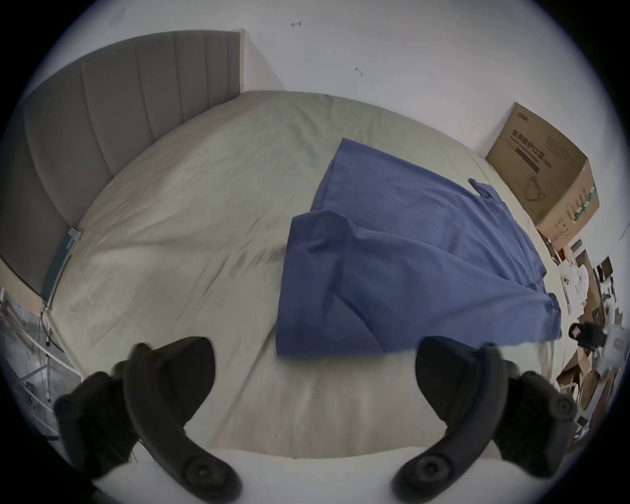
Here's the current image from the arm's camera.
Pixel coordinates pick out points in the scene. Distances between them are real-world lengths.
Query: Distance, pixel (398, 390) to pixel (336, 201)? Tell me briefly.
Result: ~0.225 m
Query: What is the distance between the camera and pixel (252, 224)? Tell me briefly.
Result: 0.202 m.
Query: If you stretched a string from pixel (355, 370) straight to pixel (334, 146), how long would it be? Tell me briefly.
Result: Straight line: 0.374 m.
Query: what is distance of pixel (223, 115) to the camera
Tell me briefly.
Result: I'd estimate 0.422 m.
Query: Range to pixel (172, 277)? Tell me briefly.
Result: Around 0.153 m.
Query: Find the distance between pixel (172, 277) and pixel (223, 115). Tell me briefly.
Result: 0.532 m
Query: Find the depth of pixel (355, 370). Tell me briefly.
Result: Depth: 0.132 m.
